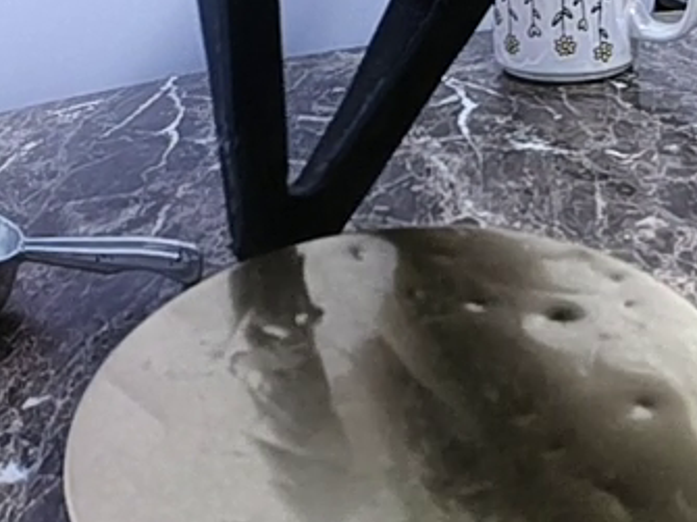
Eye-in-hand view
> What is the distance between the camera and the spot at <670, 329>, in cm? Leave out the unit.
8.4
> What's the 3D distance the spot at <284, 408> to the spot at <602, 236>, in cm? Leave out the unit.
18.2
> Along the viewing direction, how far away is the spot at <267, 13>, in cm? Leave out the unit.
10.9
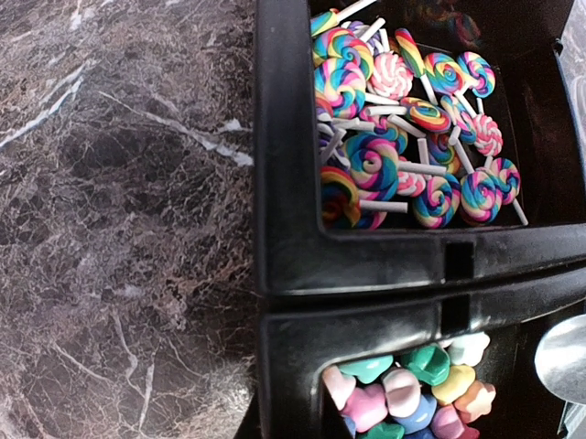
> What is the distance between the camera and the spot at <395, 190>, in cm? Leave out the unit.
11.4
> What's the 3D distance the spot at <215, 187> to the spot at <359, 184>, in cm? Leave out the unit.
7.5
> Along the viewing direction, how far away is the spot at <190, 256>, in cm? Leave out the unit.
15.0
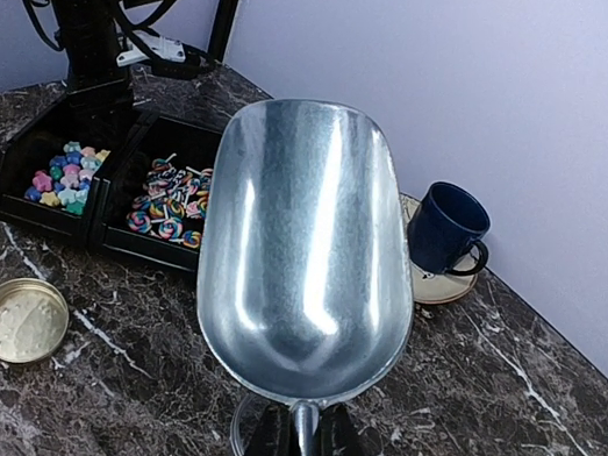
> What is the distance between the camera and the spot at <115, 376>, in cm? Leave out the unit.
28.3
> What's the 3D distance the spot at <115, 376> to the spot at <519, 433>, in cm? Leave out the unit.
40.8
> Along the viewing direction, how far away is the spot at <306, 41>, in cm? Leave out the unit.
68.1
